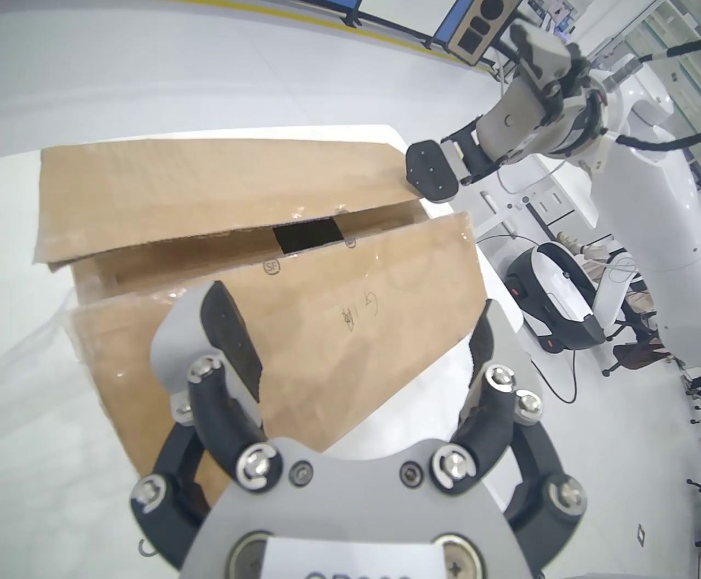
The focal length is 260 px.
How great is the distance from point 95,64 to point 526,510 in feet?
6.200

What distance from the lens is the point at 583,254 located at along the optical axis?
2.025m

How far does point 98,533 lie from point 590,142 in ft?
1.796

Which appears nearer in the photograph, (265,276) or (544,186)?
(265,276)

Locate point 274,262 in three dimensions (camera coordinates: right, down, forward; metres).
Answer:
(-0.049, -0.017, 0.156)

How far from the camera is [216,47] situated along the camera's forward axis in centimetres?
143.4

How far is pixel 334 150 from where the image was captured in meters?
0.269

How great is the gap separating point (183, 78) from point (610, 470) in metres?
3.601

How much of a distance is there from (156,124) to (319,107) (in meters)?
0.994

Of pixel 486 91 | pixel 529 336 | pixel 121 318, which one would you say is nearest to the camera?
pixel 121 318

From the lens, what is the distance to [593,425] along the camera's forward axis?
175.3cm

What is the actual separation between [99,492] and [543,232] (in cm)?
319.6

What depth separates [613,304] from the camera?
1.466 metres

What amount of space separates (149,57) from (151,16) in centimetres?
40.3

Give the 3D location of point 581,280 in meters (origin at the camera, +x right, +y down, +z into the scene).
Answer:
(1.522, -0.065, 1.714)

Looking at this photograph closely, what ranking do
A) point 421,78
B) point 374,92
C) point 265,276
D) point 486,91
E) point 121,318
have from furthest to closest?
point 486,91 > point 421,78 > point 374,92 > point 265,276 > point 121,318

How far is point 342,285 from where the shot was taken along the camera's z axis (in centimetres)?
18.0

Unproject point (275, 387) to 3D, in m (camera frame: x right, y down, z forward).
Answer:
(-0.044, 0.053, 0.140)

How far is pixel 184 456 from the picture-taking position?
2.86 inches

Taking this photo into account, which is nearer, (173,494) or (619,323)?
(173,494)

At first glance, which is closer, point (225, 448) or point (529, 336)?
point (225, 448)

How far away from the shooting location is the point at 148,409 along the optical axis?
0.361 ft

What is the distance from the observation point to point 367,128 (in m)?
0.611
